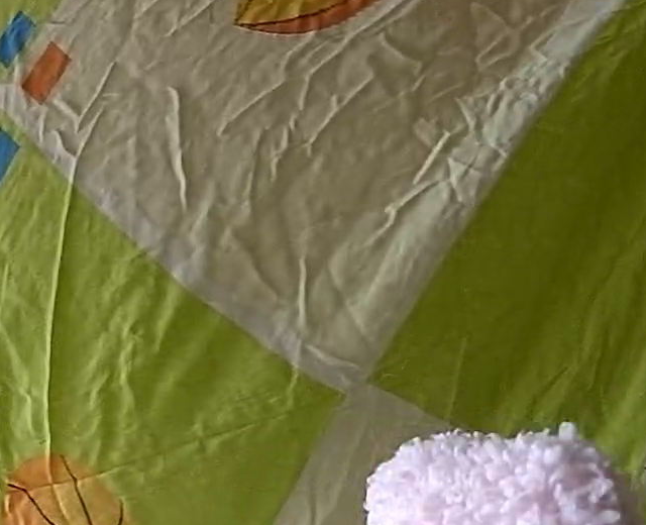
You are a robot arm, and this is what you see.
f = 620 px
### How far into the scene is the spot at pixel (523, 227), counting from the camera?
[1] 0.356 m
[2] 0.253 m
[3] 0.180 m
1

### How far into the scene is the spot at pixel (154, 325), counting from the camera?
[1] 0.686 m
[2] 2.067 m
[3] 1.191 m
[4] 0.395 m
4

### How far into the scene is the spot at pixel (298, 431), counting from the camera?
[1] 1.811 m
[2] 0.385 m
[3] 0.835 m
2

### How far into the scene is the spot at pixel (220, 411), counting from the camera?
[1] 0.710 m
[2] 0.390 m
2

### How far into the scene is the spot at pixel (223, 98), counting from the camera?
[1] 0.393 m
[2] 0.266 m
1

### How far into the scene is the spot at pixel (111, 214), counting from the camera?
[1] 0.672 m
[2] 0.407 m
2

